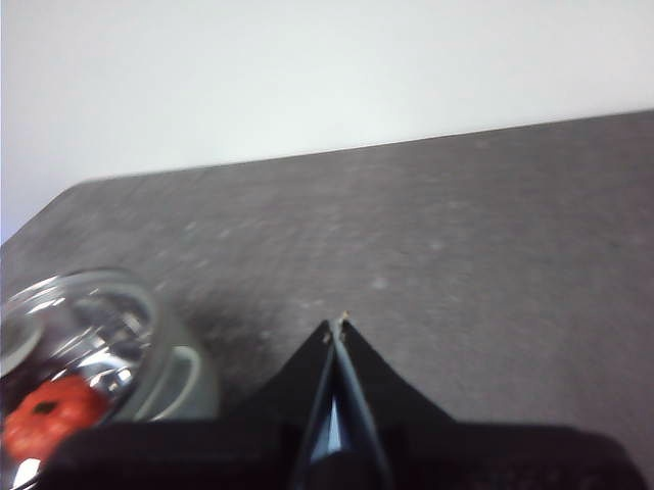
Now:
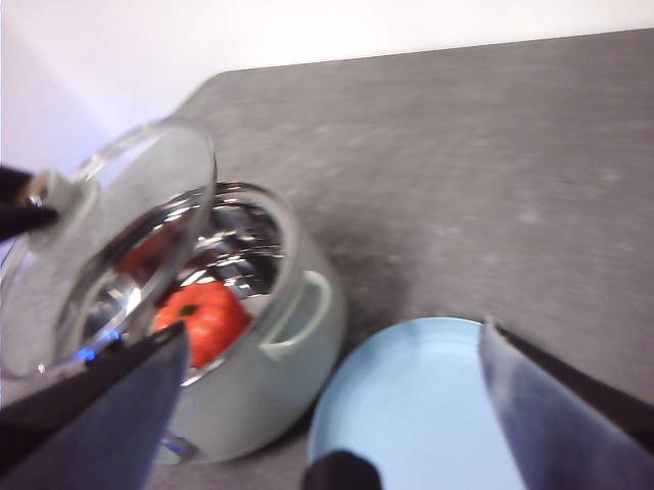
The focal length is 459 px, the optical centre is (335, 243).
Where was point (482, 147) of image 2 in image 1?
[336, 231]
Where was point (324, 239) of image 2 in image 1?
[196, 325]
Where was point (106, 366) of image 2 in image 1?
on the gripper
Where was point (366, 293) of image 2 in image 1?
[240, 371]
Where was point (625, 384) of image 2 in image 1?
[467, 411]
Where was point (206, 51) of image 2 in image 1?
[68, 161]
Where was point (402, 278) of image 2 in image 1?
[273, 351]
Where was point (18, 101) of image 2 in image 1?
out of view
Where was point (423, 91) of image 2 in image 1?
[283, 188]
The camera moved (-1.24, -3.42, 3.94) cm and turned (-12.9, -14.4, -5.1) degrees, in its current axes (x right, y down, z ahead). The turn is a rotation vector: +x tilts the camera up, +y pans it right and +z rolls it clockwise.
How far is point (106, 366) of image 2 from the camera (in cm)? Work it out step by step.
Same point in image 1: it moves with the camera, so can't triangulate
Depth by eye ≈ 9.6 cm
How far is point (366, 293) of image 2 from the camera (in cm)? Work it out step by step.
Same point in image 1: (240, 371)
Lens distortion: small
Corrected for the turn = (240, 371) rotated by (12.9, 14.4, 5.1) degrees = (352, 259)
Parallax in y = 259 - 293 = -34 px
Pixels from centre = 259 - 243 = 16 px
Depth = (focal length · move down - pixels from centre · move ahead) / parallax = (459 · (-3.42) - 16 · 3.94) / (-34) = (-1569.78 - 63.04) / (-34) = -1632.82 / (-34) = 48.0 cm
